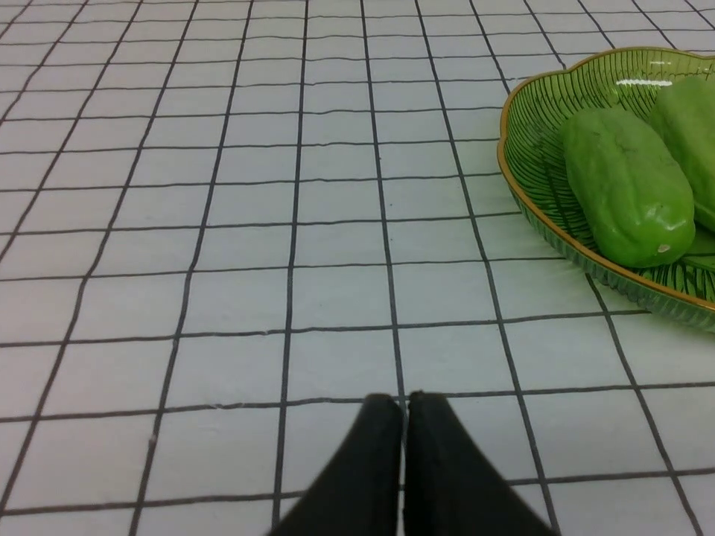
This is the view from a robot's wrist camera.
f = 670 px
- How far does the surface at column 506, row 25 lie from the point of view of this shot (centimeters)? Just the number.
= 55.2
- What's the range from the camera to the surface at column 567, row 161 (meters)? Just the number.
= 0.357
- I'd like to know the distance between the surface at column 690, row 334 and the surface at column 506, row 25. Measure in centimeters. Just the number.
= 34.8
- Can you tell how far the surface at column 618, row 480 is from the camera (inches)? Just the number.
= 9.4
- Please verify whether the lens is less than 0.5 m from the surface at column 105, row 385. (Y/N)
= Y
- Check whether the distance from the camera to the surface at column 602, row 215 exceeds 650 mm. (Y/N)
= N
